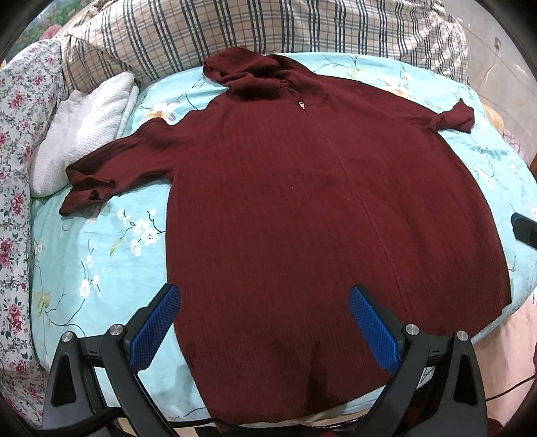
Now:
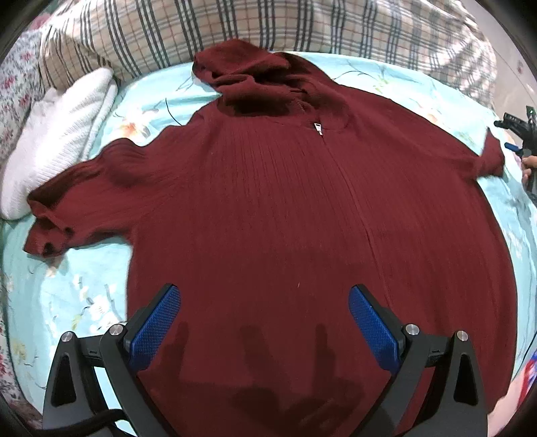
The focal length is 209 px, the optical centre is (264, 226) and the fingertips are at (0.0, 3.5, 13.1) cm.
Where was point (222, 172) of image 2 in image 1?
[236, 134]
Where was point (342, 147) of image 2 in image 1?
[321, 116]
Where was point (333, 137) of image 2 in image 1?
[314, 111]
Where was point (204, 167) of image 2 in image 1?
[223, 132]
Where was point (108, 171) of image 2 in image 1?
[148, 140]
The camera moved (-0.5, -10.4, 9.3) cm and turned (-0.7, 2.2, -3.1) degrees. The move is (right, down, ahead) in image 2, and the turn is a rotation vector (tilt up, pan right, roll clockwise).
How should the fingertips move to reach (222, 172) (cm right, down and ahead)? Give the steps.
Match in image 1: (236, 134)
Lens distortion: too large to triangulate
Estimated depth ≈ 23.3 cm
Right of the camera ≈ -4.9 cm
Down from the camera ≈ -6.3 cm
Offset = (right, down, depth) − fingertips = (-4.9, -6.3, 23.3) − (0.0, 3.5, 13.1) = (-4.9, -9.8, 10.2) cm
Between the fingers? no
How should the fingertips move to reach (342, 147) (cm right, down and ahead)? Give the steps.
Match in image 1: (321, 116)
Lens distortion: too large to triangulate
Estimated depth ≈ 25.5 cm
Right of the camera ≈ 10.6 cm
Down from the camera ≈ -10.8 cm
Offset = (right, down, depth) − fingertips = (10.6, -10.8, 25.5) − (0.0, 3.5, 13.1) = (10.6, -14.3, 12.4) cm
Between the fingers? no
